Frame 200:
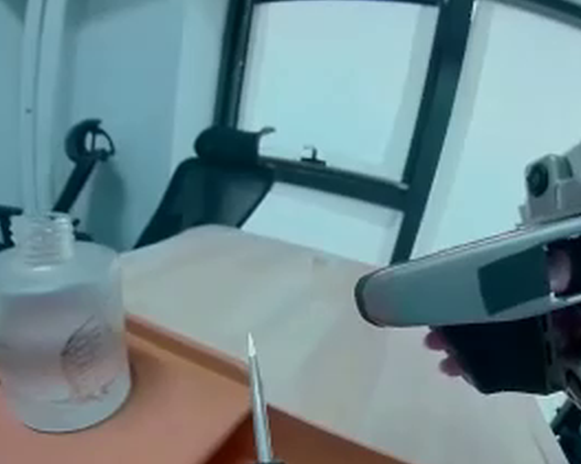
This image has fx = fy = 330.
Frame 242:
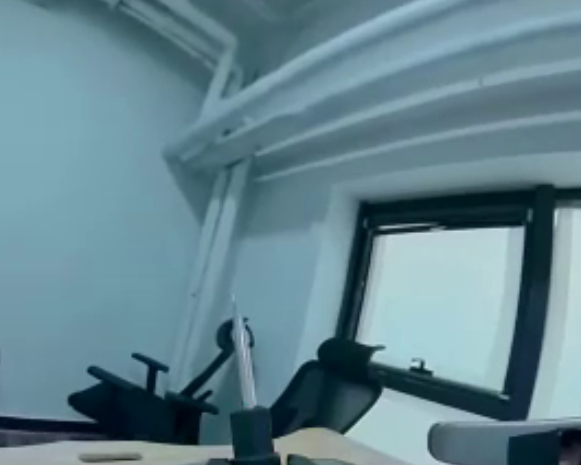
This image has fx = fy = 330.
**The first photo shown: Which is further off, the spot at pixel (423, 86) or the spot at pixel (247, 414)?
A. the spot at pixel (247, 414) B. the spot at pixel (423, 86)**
B

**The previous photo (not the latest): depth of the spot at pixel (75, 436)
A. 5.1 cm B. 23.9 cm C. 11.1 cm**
C

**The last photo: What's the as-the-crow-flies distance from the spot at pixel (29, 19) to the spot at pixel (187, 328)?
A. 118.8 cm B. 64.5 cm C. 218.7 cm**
C

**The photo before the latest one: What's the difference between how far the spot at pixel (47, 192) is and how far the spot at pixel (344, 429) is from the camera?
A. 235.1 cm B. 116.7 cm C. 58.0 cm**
B

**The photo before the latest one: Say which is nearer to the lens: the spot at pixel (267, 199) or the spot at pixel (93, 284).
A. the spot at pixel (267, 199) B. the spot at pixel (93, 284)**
B

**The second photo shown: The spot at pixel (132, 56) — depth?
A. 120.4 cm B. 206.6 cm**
B

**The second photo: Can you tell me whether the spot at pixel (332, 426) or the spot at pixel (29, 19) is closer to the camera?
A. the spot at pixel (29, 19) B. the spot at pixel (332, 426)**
B

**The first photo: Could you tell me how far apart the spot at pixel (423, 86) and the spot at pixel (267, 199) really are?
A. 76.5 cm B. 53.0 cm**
A

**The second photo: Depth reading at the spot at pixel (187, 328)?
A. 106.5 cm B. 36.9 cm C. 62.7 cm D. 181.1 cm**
D

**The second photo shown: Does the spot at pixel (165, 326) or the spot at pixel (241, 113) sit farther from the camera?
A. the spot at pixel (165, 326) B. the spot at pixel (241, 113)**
A

